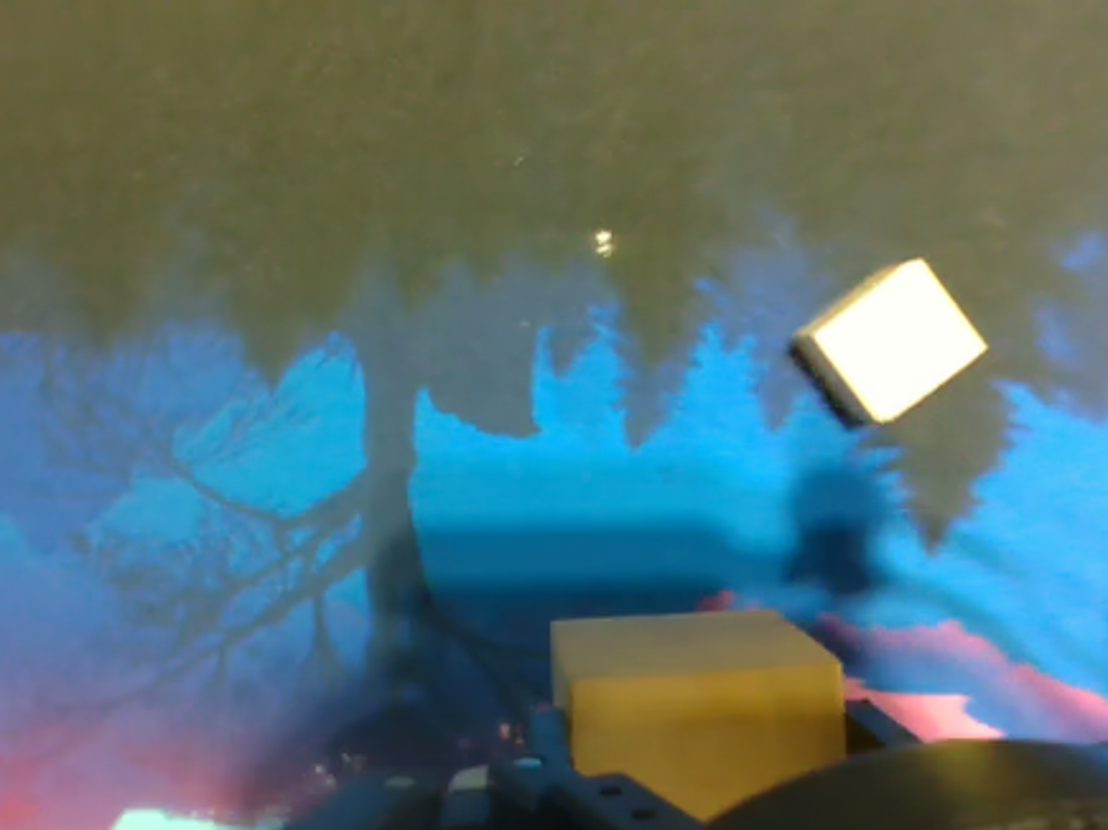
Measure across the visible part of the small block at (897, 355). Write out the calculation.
Real size ≈ 3.3 cm
Endpoints: (851, 293), (927, 396)
Size in pixels = √((927 − 851)² + (396 − 293)²) = 128 px
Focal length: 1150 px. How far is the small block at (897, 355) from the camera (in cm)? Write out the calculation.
Distance = focal length × real size ÷ size in pixels = 1150 × 3.3 ÷ 128 = 29.6 cm
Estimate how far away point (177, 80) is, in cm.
32.2
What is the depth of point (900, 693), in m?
0.33
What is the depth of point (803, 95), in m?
0.32
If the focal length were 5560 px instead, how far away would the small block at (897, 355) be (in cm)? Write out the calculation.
Distance = focal length × real size ÷ size in pixels = 5560 × 3.3 ÷ 128 = 143.3 cm
